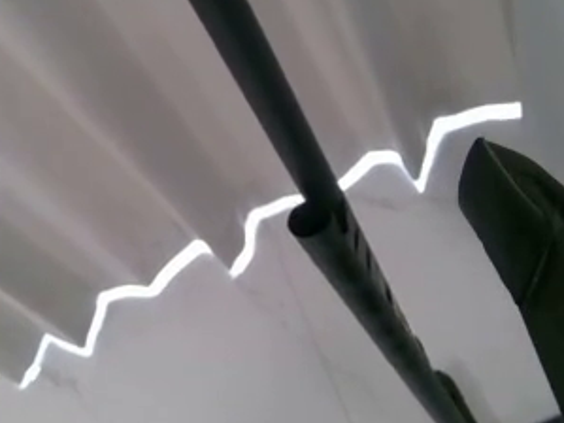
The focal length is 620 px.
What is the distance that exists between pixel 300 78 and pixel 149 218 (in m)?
0.387

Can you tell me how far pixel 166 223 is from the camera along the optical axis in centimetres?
117.4

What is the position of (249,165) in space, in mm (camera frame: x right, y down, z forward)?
(-65, -88, 1165)

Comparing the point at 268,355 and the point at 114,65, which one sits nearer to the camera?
the point at 114,65

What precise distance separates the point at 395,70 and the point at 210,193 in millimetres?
404

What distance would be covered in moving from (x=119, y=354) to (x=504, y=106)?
917mm

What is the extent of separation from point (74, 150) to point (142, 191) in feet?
0.532

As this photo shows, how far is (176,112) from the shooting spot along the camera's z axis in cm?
102.1

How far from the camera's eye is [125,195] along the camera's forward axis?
109.1 centimetres

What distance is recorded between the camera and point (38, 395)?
1260 millimetres

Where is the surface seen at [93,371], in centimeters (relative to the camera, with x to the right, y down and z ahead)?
(-39.8, 33.8, 125.0)

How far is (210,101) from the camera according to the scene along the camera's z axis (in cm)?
103.3

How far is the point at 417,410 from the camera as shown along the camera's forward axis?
3.279 ft

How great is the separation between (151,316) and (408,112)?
0.663 meters

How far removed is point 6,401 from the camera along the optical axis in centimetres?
127.9

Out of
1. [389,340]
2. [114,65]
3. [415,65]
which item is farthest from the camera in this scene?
[415,65]

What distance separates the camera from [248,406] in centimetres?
109.5

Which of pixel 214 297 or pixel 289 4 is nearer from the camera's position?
pixel 289 4

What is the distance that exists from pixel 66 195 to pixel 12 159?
0.408ft

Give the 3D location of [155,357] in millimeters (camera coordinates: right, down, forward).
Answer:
(-257, 296, 1216)

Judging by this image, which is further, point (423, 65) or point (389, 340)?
point (423, 65)

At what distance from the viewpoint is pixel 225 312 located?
4.020 feet

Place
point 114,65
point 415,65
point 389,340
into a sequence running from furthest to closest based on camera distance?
point 415,65, point 114,65, point 389,340
